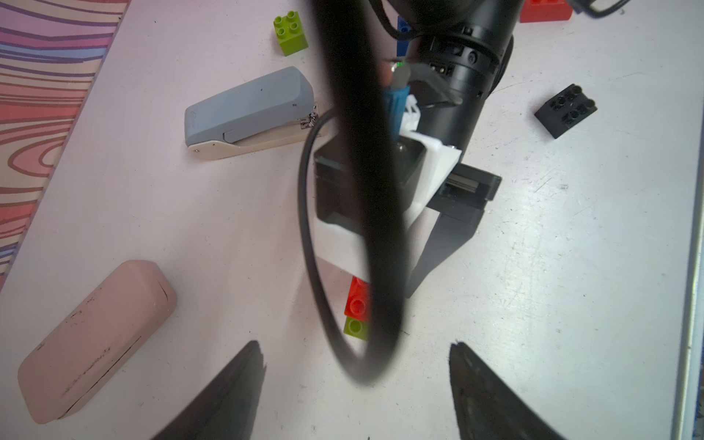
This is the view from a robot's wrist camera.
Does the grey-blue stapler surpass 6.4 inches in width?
no
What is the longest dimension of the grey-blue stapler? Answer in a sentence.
The span of the grey-blue stapler along its longest direction is 5.4 inches.
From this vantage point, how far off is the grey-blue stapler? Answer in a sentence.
Looking through the camera, the grey-blue stapler is about 9.1 inches away.
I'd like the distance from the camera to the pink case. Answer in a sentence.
From where the picture was taken, the pink case is about 9.5 inches away.
